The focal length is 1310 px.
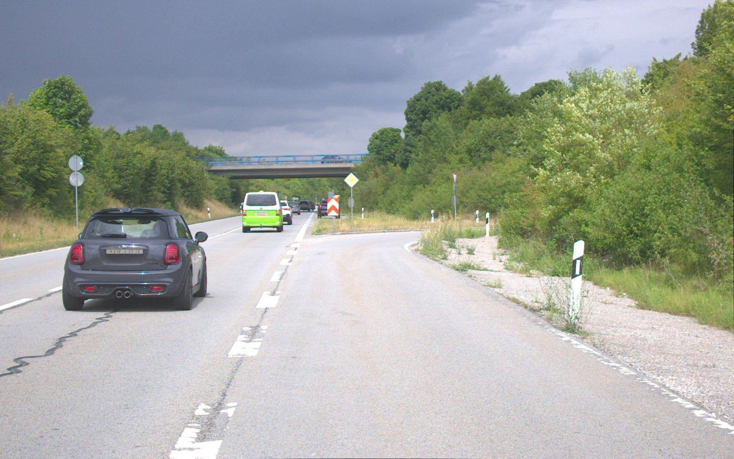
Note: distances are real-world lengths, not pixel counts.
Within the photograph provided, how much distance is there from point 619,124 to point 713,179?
592cm

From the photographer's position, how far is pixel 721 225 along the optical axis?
72.6 ft

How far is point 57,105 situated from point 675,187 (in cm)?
5492

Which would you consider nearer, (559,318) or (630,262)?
(559,318)

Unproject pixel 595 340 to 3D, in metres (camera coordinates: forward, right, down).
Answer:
(13.72, 2.42, 1.21)

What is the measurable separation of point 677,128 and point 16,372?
25.6m

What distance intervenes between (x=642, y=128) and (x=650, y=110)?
1.71 feet

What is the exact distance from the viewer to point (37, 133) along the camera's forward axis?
60533 millimetres

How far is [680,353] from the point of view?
1361 centimetres

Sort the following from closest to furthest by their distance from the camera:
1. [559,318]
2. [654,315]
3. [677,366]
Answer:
[677,366]
[559,318]
[654,315]

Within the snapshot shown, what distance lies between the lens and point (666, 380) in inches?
426

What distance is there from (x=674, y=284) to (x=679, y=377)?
38.4 ft

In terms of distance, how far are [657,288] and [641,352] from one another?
913cm

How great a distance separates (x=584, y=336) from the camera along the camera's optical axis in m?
14.2

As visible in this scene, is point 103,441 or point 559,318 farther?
point 559,318

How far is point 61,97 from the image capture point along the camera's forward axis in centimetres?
7732

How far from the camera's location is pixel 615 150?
3192cm

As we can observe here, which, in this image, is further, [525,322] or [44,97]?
[44,97]

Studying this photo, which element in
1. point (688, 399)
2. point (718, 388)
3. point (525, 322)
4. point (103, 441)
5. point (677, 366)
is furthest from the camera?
point (525, 322)

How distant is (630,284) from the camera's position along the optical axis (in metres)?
24.8

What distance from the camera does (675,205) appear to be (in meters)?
26.4

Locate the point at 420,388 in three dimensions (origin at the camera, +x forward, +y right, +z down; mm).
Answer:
(10245, 438, 1272)

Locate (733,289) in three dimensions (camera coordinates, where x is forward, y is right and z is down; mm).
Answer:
(20609, 5810, 1008)
